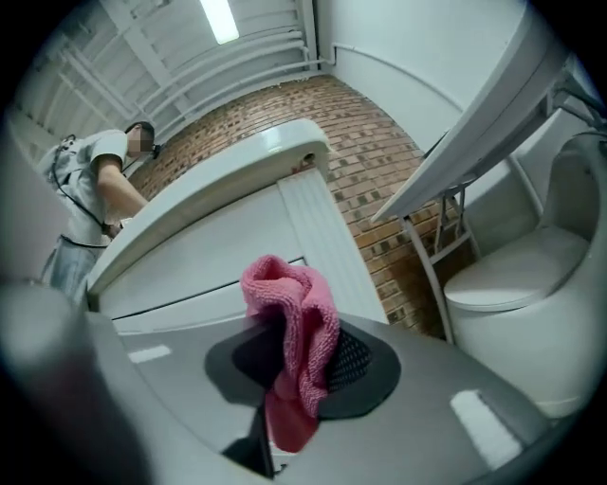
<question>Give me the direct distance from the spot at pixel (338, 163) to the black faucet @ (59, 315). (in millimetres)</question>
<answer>not in this picture</answer>
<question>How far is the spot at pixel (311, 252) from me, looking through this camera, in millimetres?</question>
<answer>132</answer>
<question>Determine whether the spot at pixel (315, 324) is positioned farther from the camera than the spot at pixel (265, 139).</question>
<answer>no</answer>
